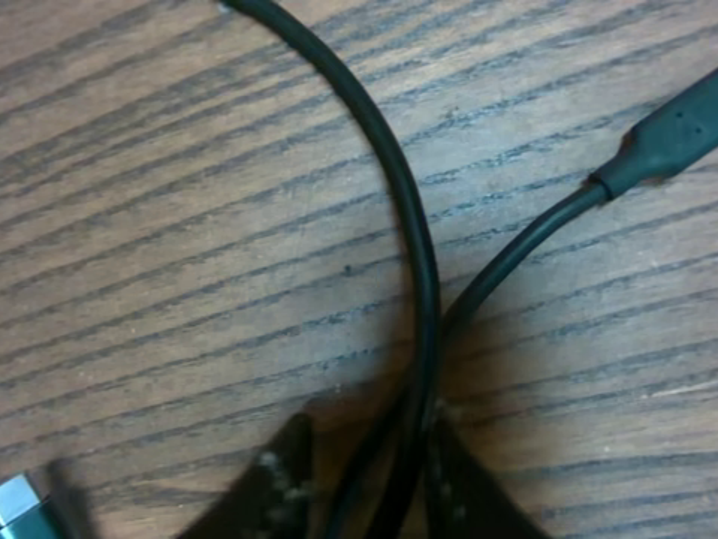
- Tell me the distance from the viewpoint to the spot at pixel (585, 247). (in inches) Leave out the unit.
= 3.7
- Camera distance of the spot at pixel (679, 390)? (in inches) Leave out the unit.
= 3.6
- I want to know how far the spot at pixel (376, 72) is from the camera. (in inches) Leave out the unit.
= 4.1
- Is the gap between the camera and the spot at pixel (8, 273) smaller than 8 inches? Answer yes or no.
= Yes
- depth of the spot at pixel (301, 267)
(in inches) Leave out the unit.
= 4.1
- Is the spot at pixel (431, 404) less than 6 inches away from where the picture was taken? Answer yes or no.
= Yes
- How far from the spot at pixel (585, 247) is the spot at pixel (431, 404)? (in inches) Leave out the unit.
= 1.7
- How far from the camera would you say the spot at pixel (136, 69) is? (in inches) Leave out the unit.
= 4.4
